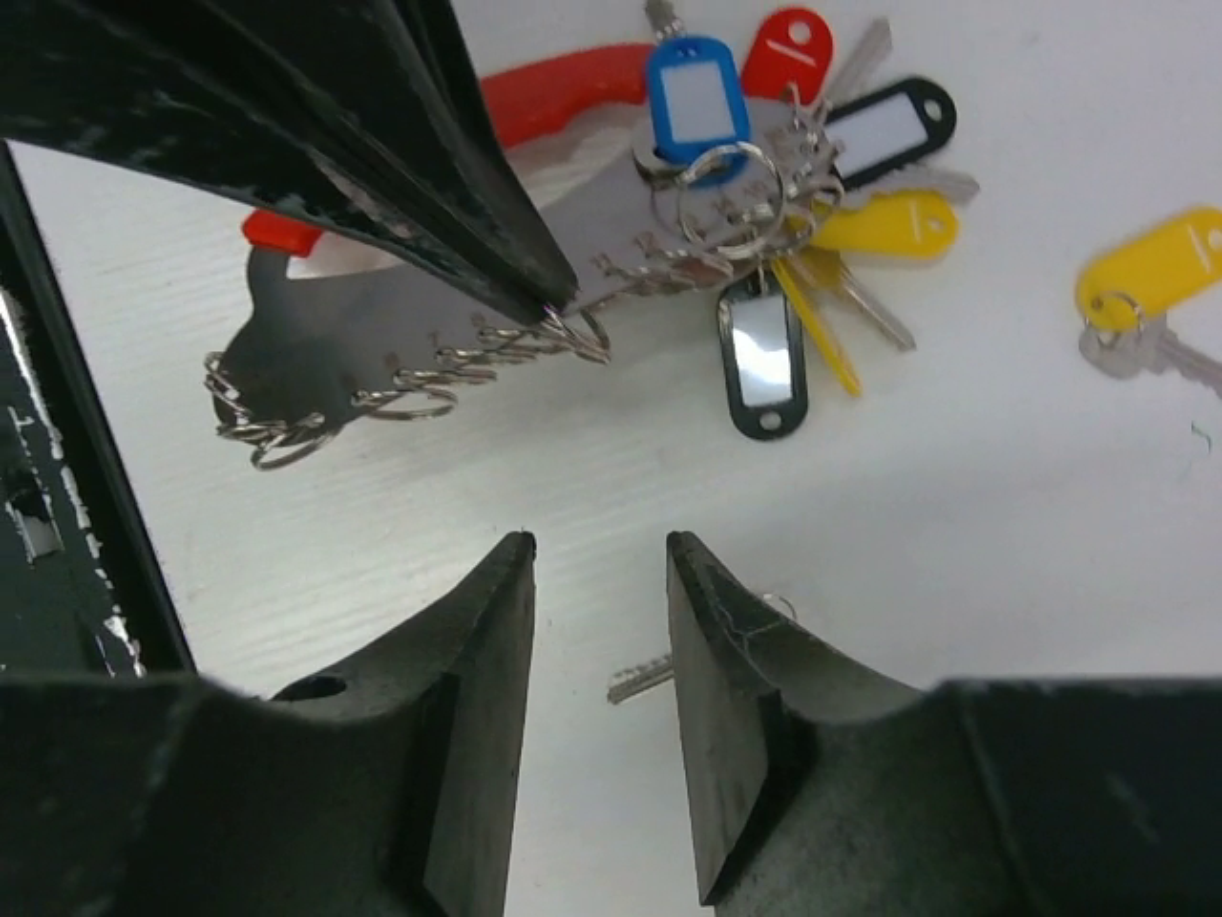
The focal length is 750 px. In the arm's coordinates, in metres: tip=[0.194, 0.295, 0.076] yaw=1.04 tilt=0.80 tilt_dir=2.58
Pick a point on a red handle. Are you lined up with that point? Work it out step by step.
Red handle: pixel (531, 100)
Spot straight below the gripper: (597, 499)
Error right in the picture ≈ -0.017 m
Error up in the picture ≈ 0.107 m
Picture right, in the arm's axes = (cos(yaw), sin(yaw)) = (cos(1.04), sin(1.04)) = (0.506, 0.862)
Picture up, in the arm's axes = (-sin(yaw), cos(yaw)) = (-0.862, 0.506)
Move = error right × picture right + error up × picture up = -0.017 × (0.506, 0.862) + 0.107 × (-0.862, 0.506) = (-0.101, 0.039) m
Goal = tip + move = (0.194, 0.295) + (-0.101, 0.039) = (0.093, 0.334) m
Length of the move = √((-0.101)² + 0.039²) = 0.108 m
Lined up (within 0.02 m)? 0.108 ≥ 0.02, so no
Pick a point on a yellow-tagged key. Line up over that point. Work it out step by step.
Yellow-tagged key: pixel (1159, 268)
Spot straight below the gripper: (597, 499)
Error right in the picture ≈ 0.157 m
Error up in the picture ≈ 0.066 m
Picture right, in the arm's axes = (cos(yaw), sin(yaw)) = (cos(1.04), sin(1.04)) = (0.506, 0.862)
Picture up, in the arm's axes = (-sin(yaw), cos(yaw)) = (-0.862, 0.506)
Move = error right × picture right + error up × picture up = 0.157 × (0.506, 0.862) + 0.066 × (-0.862, 0.506) = (0.023, 0.169) m
Goal = tip + move = (0.194, 0.295) + (0.023, 0.169) = (0.217, 0.464) m
Length of the move = √(0.023² + 0.169²) = 0.171 m
Lined up to begin with (within 0.02 m)? 0.171 ≥ 0.02, so no
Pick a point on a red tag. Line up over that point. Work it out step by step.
Red tag: pixel (791, 52)
Spot straight below the gripper: (597, 499)
Error right in the picture ≈ 0.052 m
Error up in the picture ≈ 0.122 m
Picture right, in the arm's axes = (cos(yaw), sin(yaw)) = (cos(1.04), sin(1.04)) = (0.506, 0.862)
Picture up, in the arm's axes = (-sin(yaw), cos(yaw)) = (-0.862, 0.506)
Move = error right × picture right + error up × picture up = 0.052 × (0.506, 0.862) + 0.122 × (-0.862, 0.506) = (-0.079, 0.107) m
Goal = tip + move = (0.194, 0.295) + (-0.079, 0.107) = (0.115, 0.402) m
Length of the move = √((-0.079)² + 0.107²) = 0.133 m
Lined up to begin with (within 0.02 m)? 0.133 ≥ 0.02, so no
